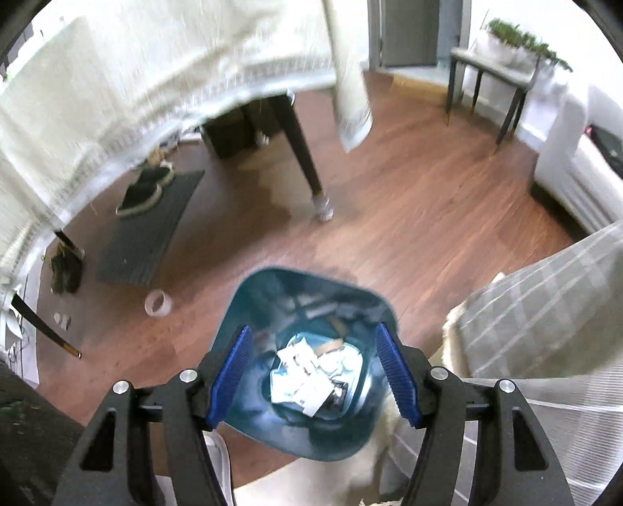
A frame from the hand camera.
(1) I'm wondering how far the tape roll at pixel <158, 303> is from the teal trash bin at pixel <298, 274>. Round it.
Solution: The segment joining the teal trash bin at pixel <298, 274> and the tape roll at pixel <158, 303> has a length of 57 cm.
(2) Tell which is farther away: the tape roll at pixel <158, 303> or the teal trash bin at pixel <298, 274>.
Solution: Checking the tape roll at pixel <158, 303> against the teal trash bin at pixel <298, 274>, the farther from the camera turns out to be the tape roll.
(3) What is the depth value of pixel <269, 345>? Round it.
Solution: The image puts pixel <269, 345> at a depth of 51 cm.
